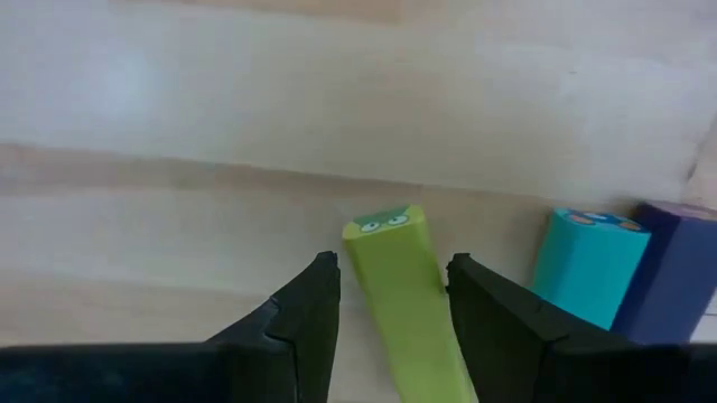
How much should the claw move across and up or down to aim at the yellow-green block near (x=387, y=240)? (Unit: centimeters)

0.3 cm left; 1.2 cm up.

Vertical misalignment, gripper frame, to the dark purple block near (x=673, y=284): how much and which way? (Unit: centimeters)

0.2 cm down.

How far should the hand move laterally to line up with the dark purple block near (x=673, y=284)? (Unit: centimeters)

8.0 cm right.

